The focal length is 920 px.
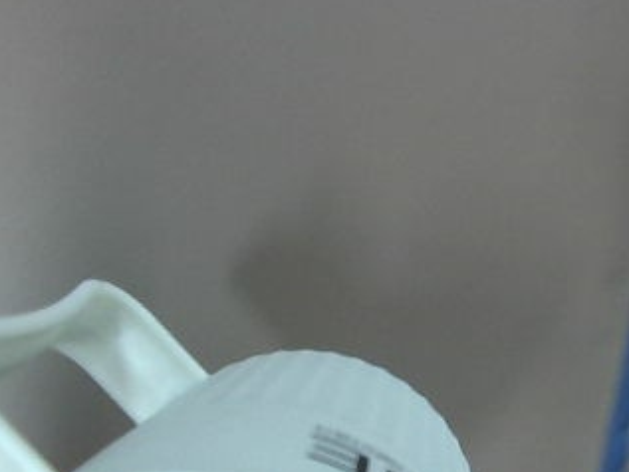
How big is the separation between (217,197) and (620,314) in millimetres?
126

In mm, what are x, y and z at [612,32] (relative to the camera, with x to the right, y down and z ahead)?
(89, -61, 273)

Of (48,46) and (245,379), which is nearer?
(245,379)

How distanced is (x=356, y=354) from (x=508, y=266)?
0.053 m

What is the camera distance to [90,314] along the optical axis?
0.756 ft

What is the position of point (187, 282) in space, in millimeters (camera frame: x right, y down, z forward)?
(-36, 14, 271)

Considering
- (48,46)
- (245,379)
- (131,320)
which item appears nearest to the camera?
(245,379)

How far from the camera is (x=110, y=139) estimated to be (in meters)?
0.271

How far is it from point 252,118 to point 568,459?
0.459 ft

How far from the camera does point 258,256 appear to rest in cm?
27.2

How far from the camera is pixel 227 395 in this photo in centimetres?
17.2

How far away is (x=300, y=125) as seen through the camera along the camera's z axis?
0.272 meters

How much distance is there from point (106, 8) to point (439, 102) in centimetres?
9.7

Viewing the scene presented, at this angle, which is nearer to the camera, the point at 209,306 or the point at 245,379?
the point at 245,379

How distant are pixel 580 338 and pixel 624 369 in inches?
0.68

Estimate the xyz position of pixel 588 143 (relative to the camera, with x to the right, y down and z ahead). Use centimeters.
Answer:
(8.2, -2.8, 27.3)

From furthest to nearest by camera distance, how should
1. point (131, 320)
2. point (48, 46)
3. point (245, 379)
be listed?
point (48, 46) > point (131, 320) > point (245, 379)

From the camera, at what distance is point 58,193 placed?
0.271 meters

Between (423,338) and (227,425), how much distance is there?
130mm

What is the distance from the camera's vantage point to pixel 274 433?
0.149 m

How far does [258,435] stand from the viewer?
14.7 centimetres

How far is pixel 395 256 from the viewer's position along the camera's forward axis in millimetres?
273
